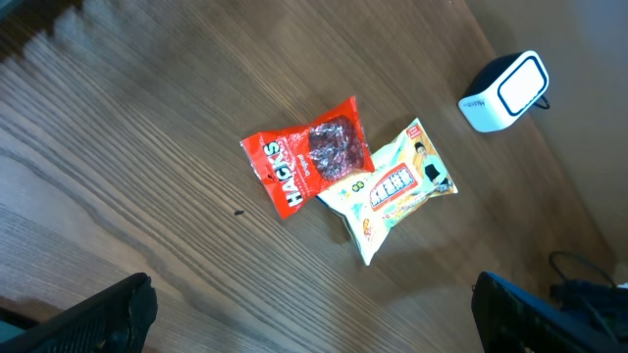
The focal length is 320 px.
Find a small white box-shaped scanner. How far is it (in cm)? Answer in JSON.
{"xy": [508, 84], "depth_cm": 51.9}
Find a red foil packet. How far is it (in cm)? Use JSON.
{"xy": [304, 156], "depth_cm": 40.9}
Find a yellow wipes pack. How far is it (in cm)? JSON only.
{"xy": [374, 197], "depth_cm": 46.9}
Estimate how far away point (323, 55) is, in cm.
44.4
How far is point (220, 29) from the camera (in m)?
0.381
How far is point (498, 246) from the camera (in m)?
0.659
